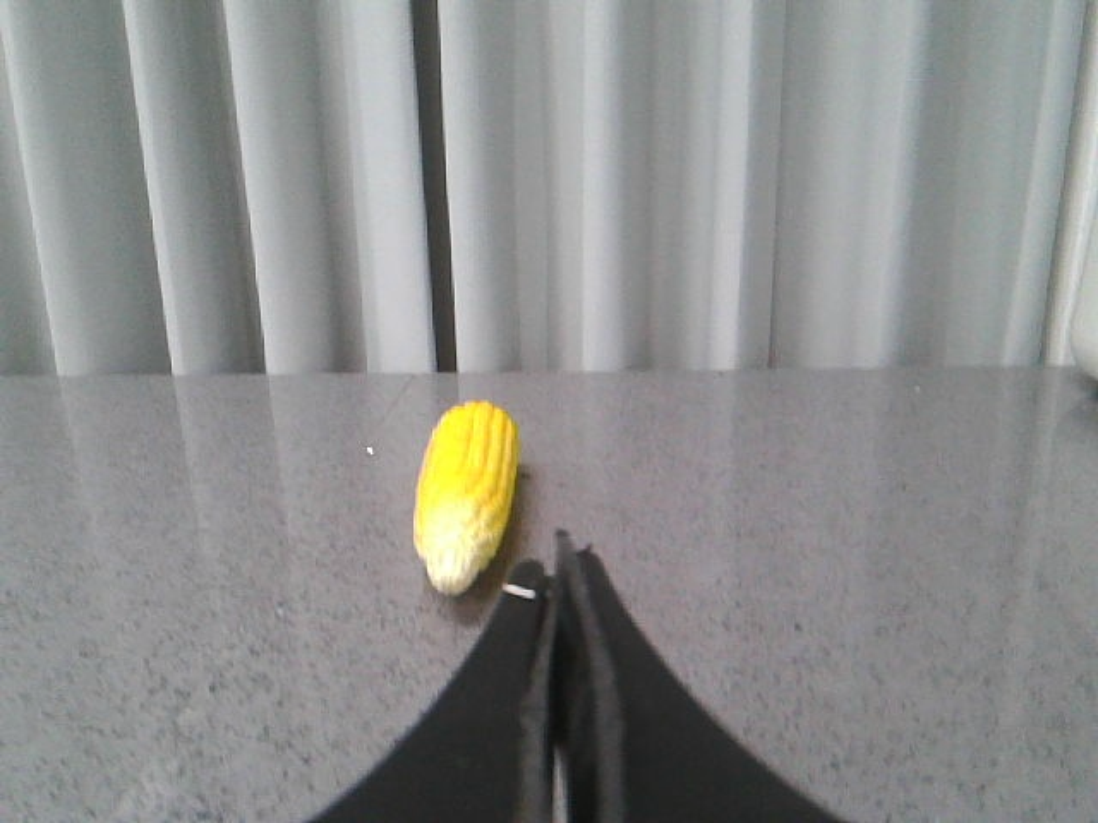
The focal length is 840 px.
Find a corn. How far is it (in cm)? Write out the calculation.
Location: (470, 458)
Endpoints: (418, 490), (509, 505)
Size in pixels = √((509 − 418)² + (505 − 490)²) = 92 px
Actual size ≈ 4.4 cm
Distance = focal length × actual size / size in pixels = 840 × 4.4 / 92 = 40.2 cm
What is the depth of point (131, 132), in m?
0.74
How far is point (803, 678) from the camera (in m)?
0.32
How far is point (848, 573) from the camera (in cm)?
39.4
